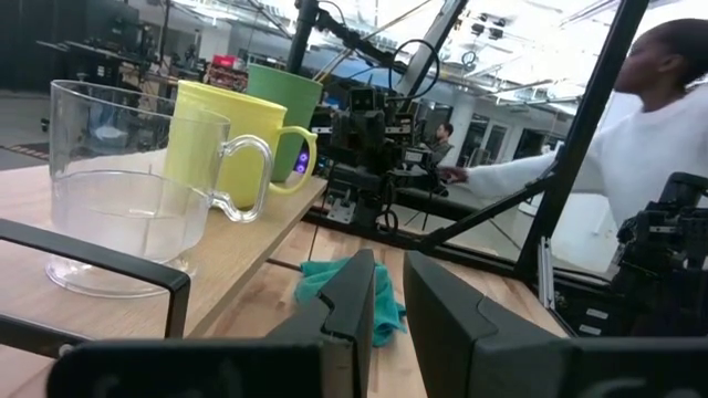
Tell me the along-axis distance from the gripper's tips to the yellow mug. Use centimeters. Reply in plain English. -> Projected onto the approach axis, the distance from the fingertips to the yellow mug comes to 18.7 centimeters.
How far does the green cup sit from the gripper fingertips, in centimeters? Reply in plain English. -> The gap between the jaw tips and the green cup is about 33.4 centimeters.
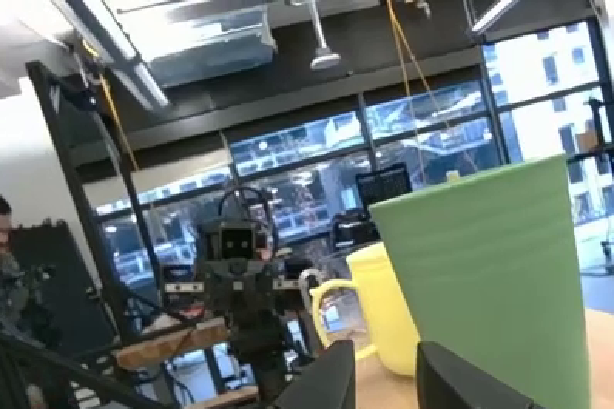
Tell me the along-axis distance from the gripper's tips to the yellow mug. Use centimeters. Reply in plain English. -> Projected onto the approach axis, the distance from the fingertips to the yellow mug comes to 20.1 centimeters.
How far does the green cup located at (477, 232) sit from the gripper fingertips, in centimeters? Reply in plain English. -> The gap between the jaw tips and the green cup is about 8.9 centimeters.
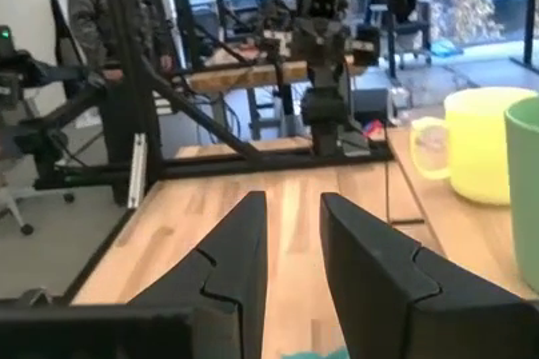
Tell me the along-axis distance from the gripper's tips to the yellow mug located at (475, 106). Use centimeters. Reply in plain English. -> Projected onto the approach axis, the distance from the fingertips to the yellow mug located at (475, 106) comes to 28.0 centimeters.
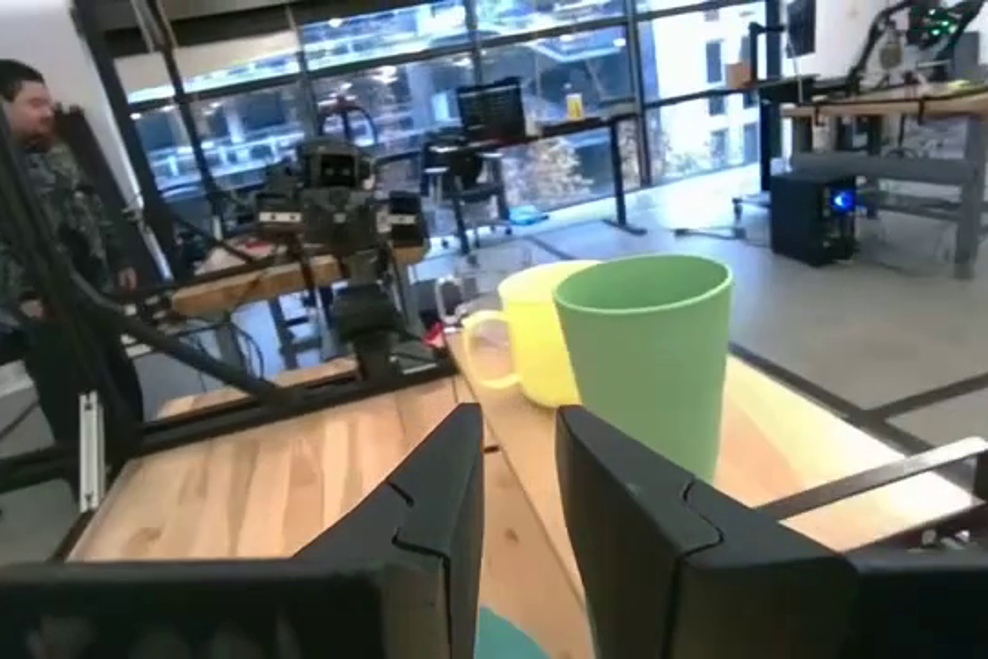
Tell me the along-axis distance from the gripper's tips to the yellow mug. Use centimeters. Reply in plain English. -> Projected onto the approach axis, the distance from the fingertips to the yellow mug comes to 28.4 centimeters.
